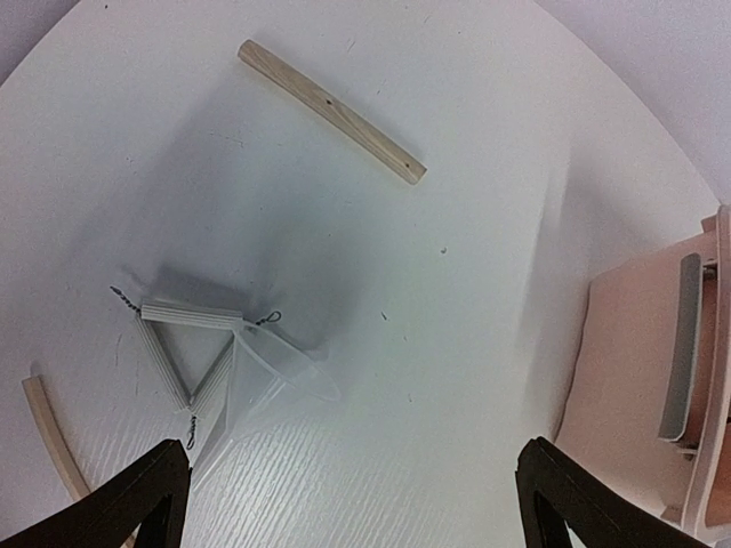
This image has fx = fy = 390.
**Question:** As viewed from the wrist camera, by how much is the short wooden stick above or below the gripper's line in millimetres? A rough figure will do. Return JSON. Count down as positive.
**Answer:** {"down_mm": -77}

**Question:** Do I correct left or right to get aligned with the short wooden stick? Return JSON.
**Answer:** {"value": "left"}

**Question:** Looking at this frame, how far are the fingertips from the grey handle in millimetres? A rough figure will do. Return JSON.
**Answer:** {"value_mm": 189}

